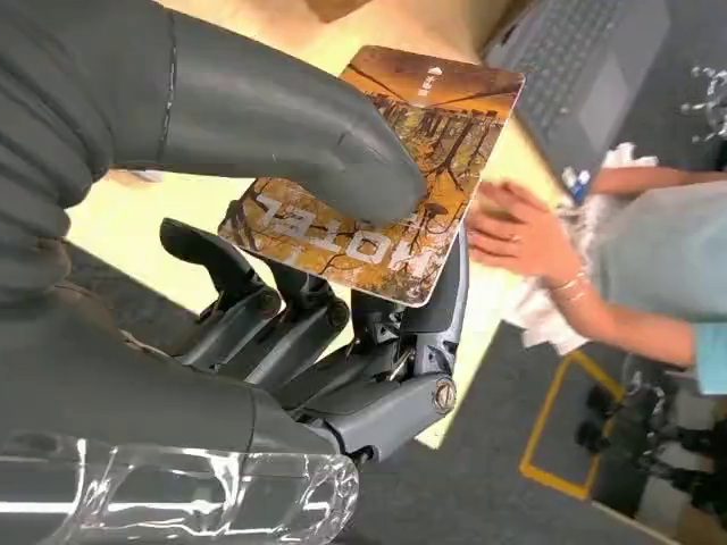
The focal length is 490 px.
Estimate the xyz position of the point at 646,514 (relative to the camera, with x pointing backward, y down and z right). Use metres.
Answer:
(-2.489, 1.312, 1.529)

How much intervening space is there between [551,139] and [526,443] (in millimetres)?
1669

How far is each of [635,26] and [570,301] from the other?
0.387m

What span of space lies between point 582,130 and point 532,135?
0.095 meters

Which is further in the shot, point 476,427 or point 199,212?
point 476,427

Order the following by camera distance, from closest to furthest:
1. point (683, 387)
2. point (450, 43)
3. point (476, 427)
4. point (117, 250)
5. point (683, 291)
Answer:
1. point (117, 250)
2. point (450, 43)
3. point (683, 291)
4. point (476, 427)
5. point (683, 387)

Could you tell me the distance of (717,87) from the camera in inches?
98.36

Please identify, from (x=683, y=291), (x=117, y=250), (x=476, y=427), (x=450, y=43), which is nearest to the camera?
(x=117, y=250)

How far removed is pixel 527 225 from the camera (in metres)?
0.538

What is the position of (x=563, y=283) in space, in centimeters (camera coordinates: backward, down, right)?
(-60.6, 1.4, 25.7)

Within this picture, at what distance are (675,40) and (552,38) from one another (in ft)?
7.348

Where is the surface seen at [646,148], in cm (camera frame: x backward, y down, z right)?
(-215.7, -57.8, 131.3)

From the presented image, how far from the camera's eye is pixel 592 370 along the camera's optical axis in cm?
216.3

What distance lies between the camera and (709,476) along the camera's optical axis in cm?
181.2

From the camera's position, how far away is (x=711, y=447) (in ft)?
6.155

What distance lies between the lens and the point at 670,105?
7.339ft

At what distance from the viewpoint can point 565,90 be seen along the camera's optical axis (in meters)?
0.572

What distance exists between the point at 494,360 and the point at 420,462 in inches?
18.00

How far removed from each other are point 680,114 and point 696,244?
6.615 ft

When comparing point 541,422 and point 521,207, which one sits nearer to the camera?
point 521,207

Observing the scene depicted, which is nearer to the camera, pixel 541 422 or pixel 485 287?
pixel 485 287

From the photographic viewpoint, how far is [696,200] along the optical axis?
0.791 m

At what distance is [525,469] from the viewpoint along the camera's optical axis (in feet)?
6.384
